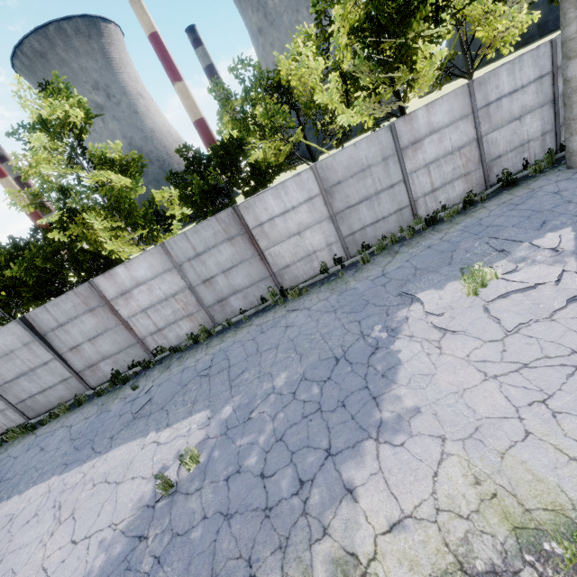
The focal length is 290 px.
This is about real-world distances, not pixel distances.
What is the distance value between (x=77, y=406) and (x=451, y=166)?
1632 centimetres

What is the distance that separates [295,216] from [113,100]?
75.6m

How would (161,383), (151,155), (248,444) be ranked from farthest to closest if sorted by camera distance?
(151,155) > (161,383) > (248,444)

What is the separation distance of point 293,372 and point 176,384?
429 centimetres

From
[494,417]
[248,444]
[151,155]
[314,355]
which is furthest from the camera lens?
[151,155]

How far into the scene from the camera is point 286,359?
7.65 m

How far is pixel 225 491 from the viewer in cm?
516

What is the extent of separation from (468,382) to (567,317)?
215 centimetres

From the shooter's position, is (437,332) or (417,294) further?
(417,294)

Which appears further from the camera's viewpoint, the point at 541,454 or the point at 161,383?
the point at 161,383

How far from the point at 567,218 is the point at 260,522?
9716 millimetres

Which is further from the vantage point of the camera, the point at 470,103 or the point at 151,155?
the point at 151,155

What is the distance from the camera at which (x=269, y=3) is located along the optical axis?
61.9 meters

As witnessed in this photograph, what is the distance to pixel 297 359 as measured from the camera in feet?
24.4

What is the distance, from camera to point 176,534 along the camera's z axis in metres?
4.91

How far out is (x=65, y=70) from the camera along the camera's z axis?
59.0 metres

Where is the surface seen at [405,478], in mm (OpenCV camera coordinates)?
(1654, 2688, 4086)

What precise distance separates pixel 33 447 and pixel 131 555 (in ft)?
25.2

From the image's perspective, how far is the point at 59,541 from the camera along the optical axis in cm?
589

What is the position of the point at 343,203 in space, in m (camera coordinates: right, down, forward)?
(1.97, -3.03, 10.26)

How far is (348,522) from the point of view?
3.95 meters

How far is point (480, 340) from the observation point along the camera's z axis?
545 cm

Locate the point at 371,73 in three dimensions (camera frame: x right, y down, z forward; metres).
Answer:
(2.81, -7.24, 9.72)
